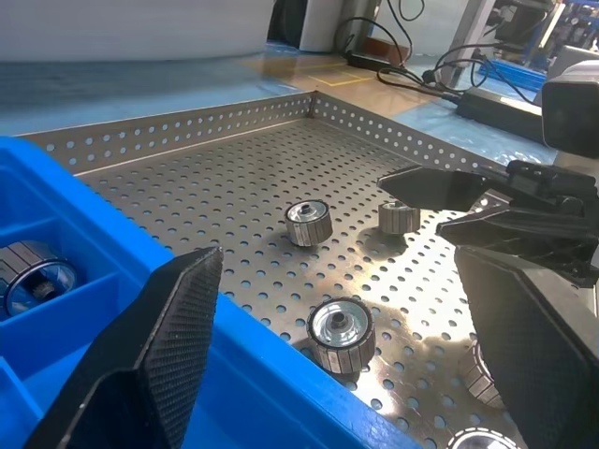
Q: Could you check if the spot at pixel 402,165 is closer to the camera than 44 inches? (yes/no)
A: yes
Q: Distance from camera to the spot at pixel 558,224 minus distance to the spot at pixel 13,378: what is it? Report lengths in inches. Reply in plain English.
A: The spot at pixel 558,224 is farther by 2.2 inches.
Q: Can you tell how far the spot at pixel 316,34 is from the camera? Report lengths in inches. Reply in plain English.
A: The spot at pixel 316,34 sits about 39.5 inches away.
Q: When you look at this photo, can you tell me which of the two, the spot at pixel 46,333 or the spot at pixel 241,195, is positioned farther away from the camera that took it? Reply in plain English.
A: The farther one is the spot at pixel 241,195.
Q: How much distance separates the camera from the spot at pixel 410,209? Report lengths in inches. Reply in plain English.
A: 12.3 inches from the camera.
